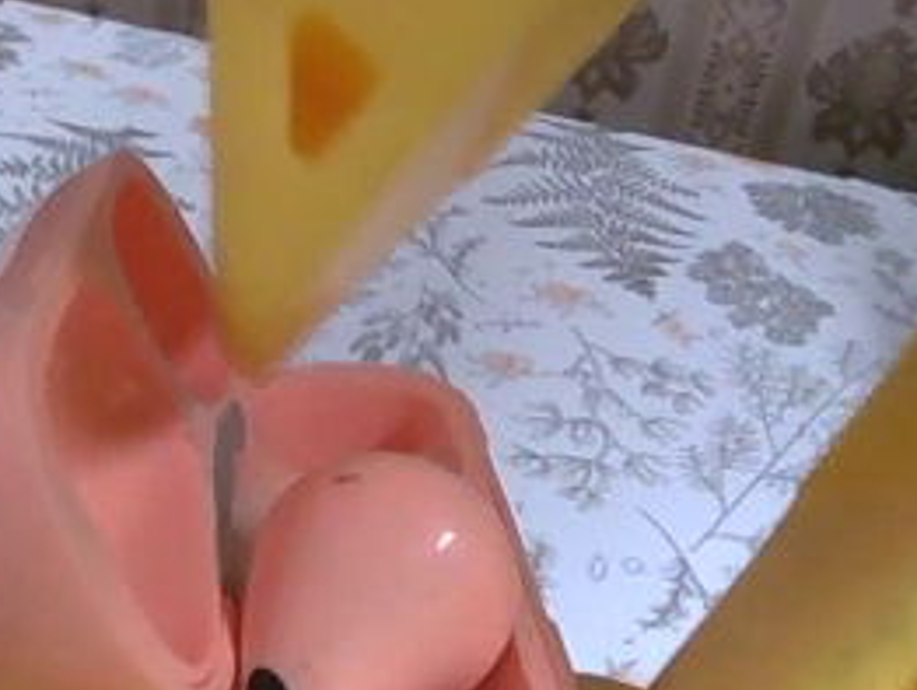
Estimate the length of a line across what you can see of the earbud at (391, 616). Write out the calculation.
Real size ≈ 1.5 cm
Edge pixels: (243, 616), (516, 616)
Size in pixels = 516 - 243 = 273 px
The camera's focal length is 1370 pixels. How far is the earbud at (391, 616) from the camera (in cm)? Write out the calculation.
Depth = focal length * real size / size in pixels = 1370 * 1.5 / 273 = 7.5 cm
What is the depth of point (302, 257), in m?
0.07
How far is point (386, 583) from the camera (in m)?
0.07
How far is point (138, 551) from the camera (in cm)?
6.9
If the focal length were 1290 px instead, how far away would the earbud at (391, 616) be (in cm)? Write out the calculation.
Depth = focal length * real size / size in pixels = 1290 * 1.5 / 273 = 7.1 cm
